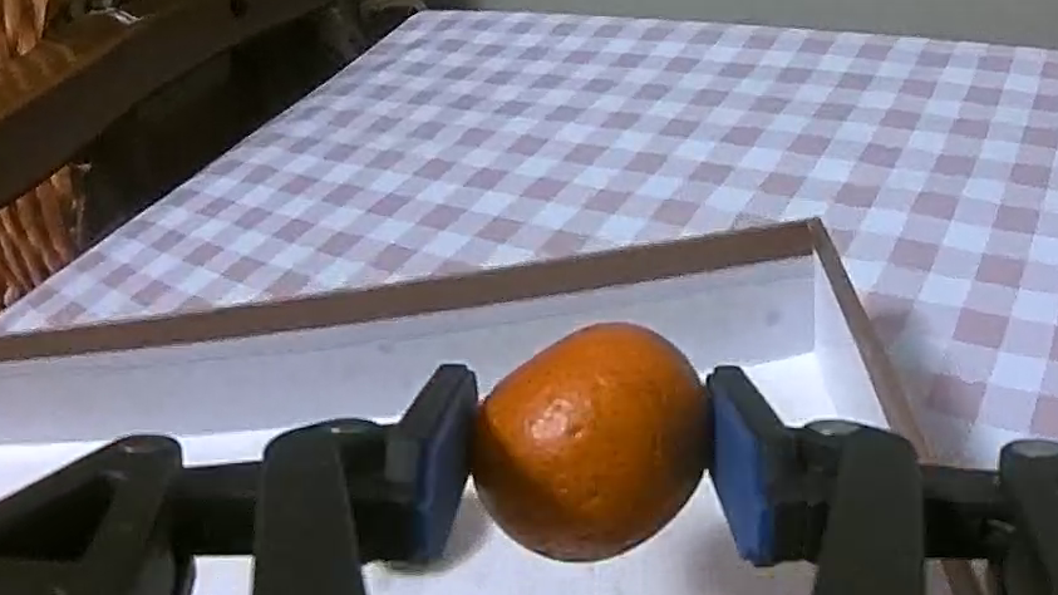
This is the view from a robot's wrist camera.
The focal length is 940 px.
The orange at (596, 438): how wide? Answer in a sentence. The orange at (596, 438) is approximately 3.5 cm in width.
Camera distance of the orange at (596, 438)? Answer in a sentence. Measured from the camera, the orange at (596, 438) is 12.2 cm away.
